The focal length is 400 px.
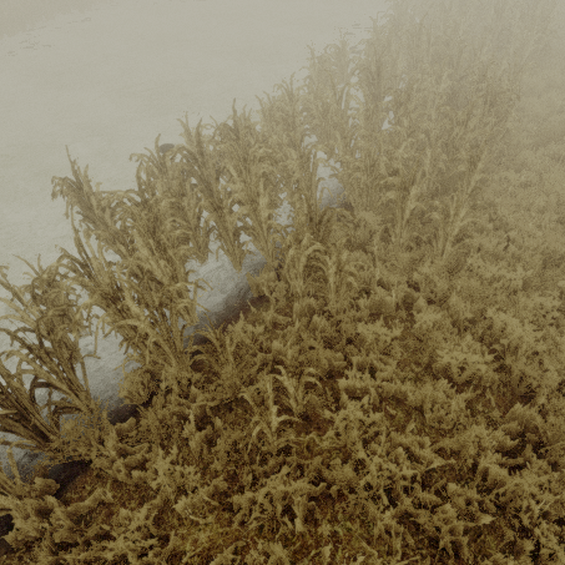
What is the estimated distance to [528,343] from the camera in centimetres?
475

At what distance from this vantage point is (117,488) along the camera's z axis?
4551mm

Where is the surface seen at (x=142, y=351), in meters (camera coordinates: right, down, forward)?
(-1.65, 0.80, 4.94)

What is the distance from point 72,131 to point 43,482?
11.4 metres

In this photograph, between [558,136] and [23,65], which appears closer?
[558,136]

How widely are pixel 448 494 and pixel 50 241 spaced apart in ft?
27.9

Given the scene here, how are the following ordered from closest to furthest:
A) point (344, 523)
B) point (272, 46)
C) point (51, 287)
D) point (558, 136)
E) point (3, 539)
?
point (344, 523) → point (3, 539) → point (51, 287) → point (558, 136) → point (272, 46)

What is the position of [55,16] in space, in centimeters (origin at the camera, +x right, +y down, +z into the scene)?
(-1326, -1569, 2367)

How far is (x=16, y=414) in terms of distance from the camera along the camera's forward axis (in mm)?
4340

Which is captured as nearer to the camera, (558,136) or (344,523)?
(344,523)

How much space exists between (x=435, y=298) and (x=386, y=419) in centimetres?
200

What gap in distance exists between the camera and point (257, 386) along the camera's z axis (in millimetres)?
4764

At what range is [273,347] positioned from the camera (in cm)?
535

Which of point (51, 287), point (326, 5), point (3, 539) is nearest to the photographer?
point (3, 539)

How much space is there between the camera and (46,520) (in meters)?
4.25

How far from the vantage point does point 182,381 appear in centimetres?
503

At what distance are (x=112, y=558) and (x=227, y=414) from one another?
5.62 ft

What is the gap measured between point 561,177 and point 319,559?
7022 millimetres

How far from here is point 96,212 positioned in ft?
21.8

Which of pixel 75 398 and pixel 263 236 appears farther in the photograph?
pixel 263 236

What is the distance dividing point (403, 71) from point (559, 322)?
8.29m

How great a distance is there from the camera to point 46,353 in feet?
14.9

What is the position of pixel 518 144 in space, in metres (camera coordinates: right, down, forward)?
(5.30, -3.11, 8.46)
